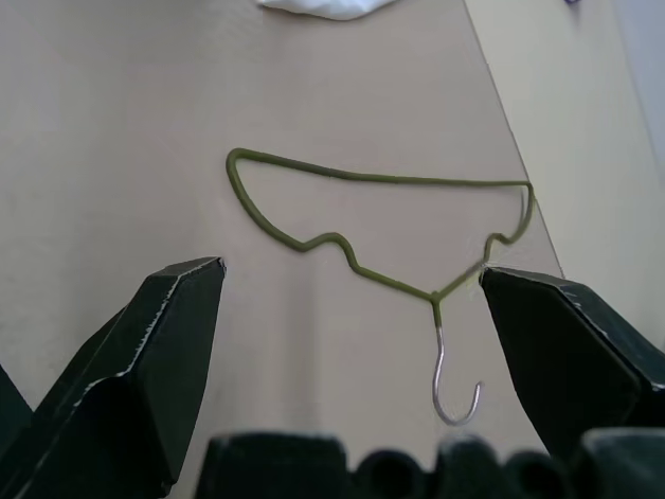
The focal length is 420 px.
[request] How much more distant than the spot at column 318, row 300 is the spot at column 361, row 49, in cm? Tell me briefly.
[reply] The spot at column 361, row 49 is farther by 4.9 cm.
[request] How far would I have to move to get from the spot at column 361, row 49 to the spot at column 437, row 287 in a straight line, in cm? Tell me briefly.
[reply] 15.5 cm or so.
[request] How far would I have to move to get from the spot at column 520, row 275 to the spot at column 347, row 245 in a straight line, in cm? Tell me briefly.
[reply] I'd say 14.2 cm.
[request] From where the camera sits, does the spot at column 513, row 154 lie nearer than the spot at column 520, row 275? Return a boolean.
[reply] False
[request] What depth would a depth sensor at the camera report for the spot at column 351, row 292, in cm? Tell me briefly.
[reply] Maybe 22.1 cm.
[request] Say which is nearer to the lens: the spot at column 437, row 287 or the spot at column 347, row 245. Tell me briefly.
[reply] Pretty sure it's the spot at column 347, row 245.
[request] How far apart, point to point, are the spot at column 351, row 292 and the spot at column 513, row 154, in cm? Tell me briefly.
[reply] Around 23.0 cm, point to point.
